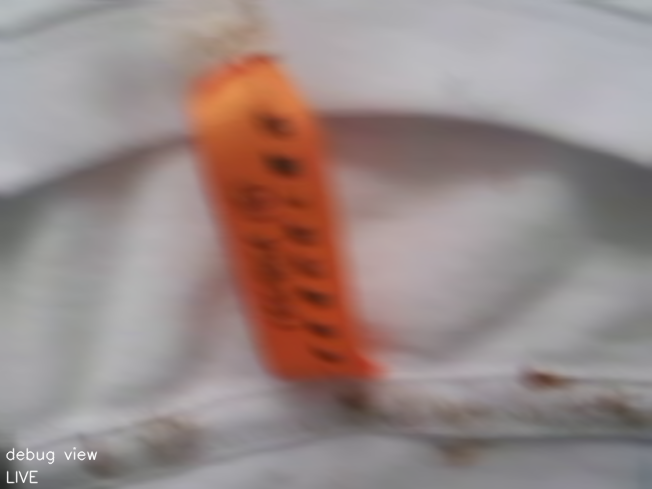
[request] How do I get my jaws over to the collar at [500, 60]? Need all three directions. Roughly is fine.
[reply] Right by 1 in, up by 2 in and forward by 0 in
